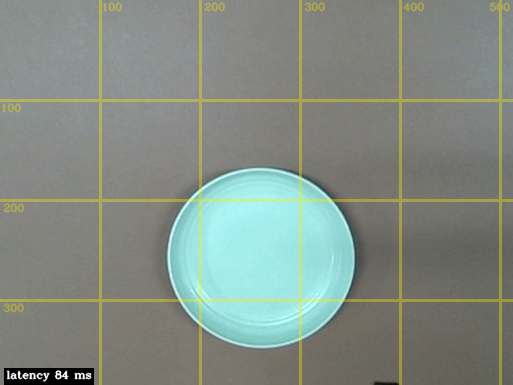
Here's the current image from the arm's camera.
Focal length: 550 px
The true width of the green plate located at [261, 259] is 20.1 centimetres.
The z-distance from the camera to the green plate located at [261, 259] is 60.3 centimetres.
